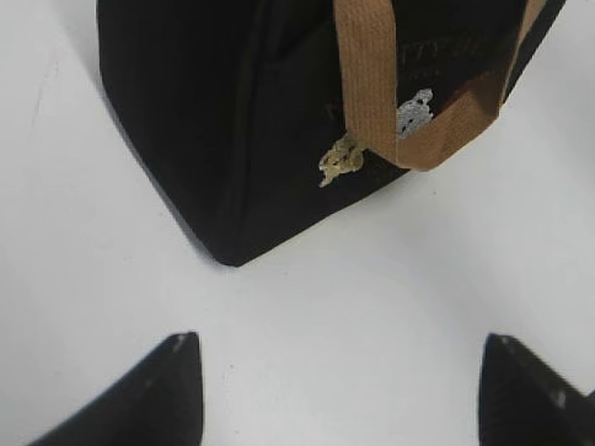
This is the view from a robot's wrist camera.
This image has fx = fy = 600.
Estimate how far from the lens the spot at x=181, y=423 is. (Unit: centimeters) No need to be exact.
11 centimeters.
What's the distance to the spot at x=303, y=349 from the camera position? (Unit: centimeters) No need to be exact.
29 centimeters.
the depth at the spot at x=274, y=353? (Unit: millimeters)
288 millimeters.
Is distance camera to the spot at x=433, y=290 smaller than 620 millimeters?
Yes.
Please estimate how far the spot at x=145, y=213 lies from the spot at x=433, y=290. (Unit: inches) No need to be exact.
6 inches.
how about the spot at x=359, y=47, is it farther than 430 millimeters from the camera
No.
